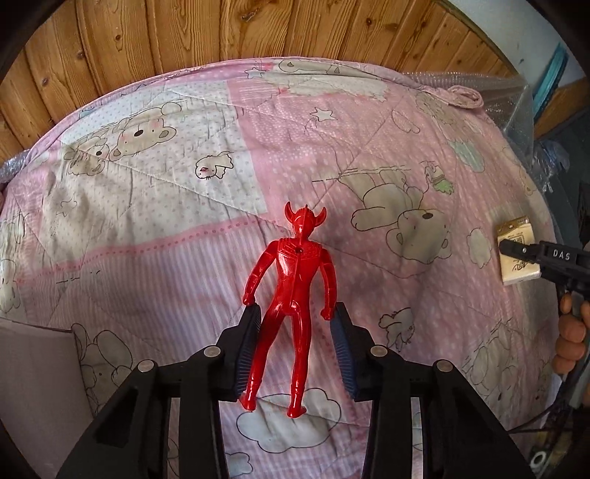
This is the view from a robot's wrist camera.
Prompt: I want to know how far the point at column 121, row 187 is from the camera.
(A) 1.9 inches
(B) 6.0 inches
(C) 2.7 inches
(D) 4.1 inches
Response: B

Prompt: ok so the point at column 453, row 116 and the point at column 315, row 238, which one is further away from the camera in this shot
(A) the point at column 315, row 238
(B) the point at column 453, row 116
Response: B

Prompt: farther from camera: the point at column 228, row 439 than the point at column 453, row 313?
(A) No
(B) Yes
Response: A

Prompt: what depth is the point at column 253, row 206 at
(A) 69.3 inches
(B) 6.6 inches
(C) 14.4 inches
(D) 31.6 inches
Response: B

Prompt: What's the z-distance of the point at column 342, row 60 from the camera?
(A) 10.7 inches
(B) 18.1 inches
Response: A

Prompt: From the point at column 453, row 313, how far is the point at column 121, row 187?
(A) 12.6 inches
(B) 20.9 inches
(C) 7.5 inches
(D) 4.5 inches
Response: A

